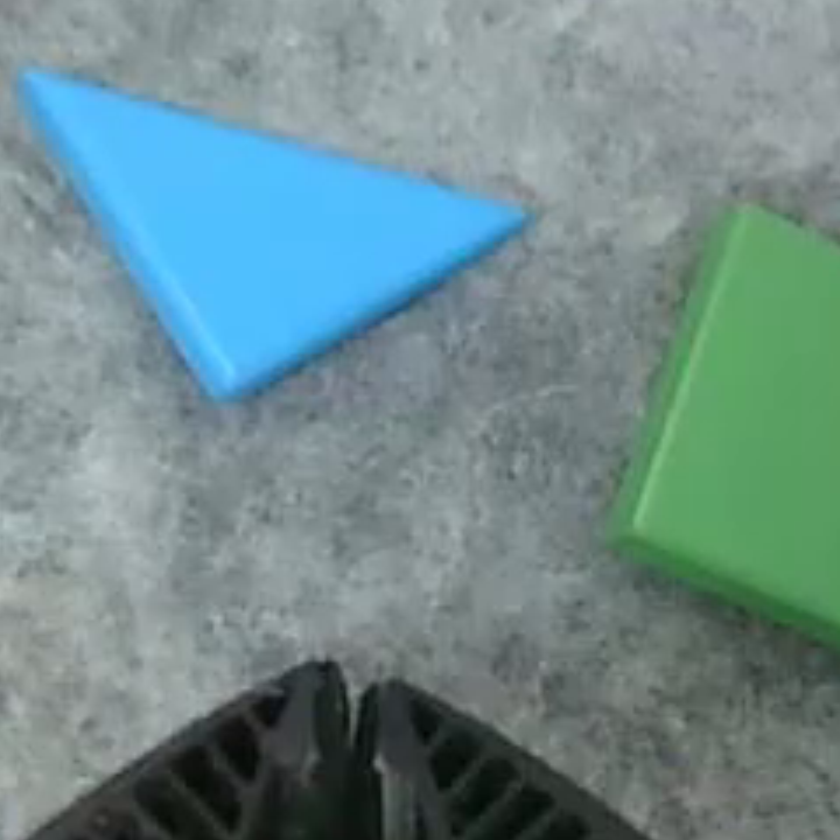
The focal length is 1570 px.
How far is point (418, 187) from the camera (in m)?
0.15
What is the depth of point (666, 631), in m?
0.15
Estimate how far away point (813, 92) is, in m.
0.17
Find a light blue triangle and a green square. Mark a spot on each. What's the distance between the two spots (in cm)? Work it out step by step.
Light blue triangle: pixel (271, 246), depth ~ 14.4 cm
Green square: pixel (838, 428), depth ~ 15.2 cm
Offset across the image ~ 5.6 cm
Depth offset = 15.2 - 14.4 = 0.8 cm
Distance = sqrt(offset across the image**2 + depth offset**2) = sqrt(5.6**2 + 0.8**2) = 5.7 cm
